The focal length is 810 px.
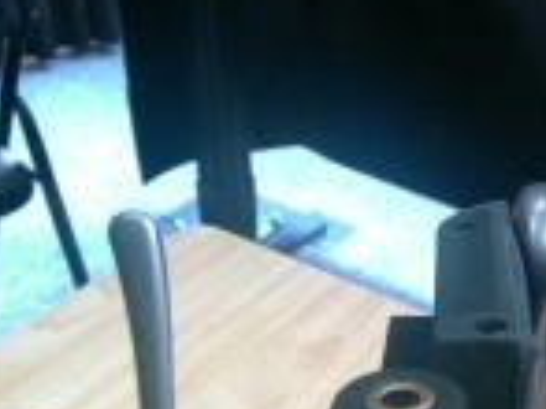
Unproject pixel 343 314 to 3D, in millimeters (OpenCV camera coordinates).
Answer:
(53, 81, 599)

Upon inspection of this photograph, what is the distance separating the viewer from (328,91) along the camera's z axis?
1.65 meters

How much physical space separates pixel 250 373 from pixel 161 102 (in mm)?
1102

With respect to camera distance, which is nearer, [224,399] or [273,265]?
[224,399]

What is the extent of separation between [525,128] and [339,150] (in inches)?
17.54

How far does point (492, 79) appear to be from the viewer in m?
1.37

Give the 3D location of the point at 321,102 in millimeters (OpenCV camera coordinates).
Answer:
(105, -207, 1677)

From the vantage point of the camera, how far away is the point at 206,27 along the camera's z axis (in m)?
1.51

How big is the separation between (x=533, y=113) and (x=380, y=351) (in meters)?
0.90

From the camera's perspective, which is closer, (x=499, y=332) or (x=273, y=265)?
(x=499, y=332)

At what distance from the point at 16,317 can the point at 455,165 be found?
841mm

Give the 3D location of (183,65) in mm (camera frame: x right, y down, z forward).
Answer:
(-149, -250, 1548)

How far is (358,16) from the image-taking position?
60.10 inches

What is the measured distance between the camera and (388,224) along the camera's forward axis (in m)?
1.84

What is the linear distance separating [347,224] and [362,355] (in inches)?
51.02

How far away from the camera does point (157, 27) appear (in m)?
1.52

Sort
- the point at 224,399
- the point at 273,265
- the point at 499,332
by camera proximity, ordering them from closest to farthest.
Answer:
the point at 499,332
the point at 224,399
the point at 273,265

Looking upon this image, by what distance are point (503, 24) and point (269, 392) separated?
3.198 feet

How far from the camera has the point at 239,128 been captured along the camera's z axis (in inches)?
64.10

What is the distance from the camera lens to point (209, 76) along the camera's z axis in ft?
5.07

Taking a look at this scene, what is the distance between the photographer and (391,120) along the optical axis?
1.57 metres

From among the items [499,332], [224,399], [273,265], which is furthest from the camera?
[273,265]
